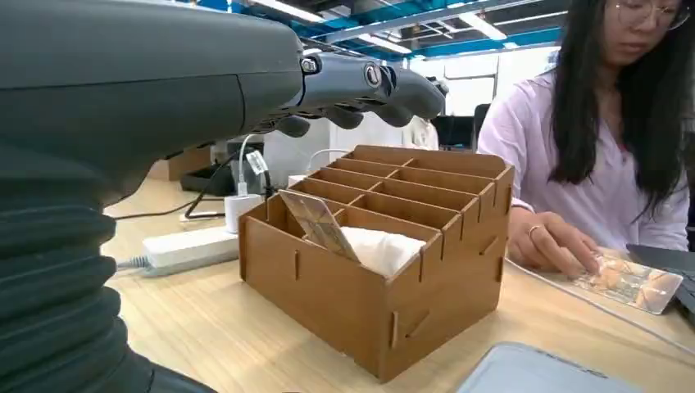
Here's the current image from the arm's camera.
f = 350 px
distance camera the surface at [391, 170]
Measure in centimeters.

Approx. 33.9 cm.

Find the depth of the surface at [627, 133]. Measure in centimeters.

Approx. 55.3 cm.

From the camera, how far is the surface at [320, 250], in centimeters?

Approx. 24.5 cm.

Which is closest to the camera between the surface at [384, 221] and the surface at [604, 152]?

The surface at [384, 221].

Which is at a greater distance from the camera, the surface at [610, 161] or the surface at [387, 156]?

The surface at [610, 161].

